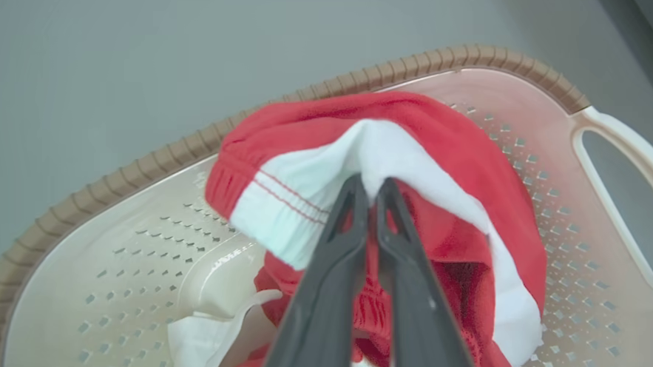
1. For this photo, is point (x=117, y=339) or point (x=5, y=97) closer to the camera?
Point (x=117, y=339)
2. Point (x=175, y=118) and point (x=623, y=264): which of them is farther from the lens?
Point (x=175, y=118)
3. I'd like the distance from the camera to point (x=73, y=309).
165 millimeters
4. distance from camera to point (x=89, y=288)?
171 millimeters
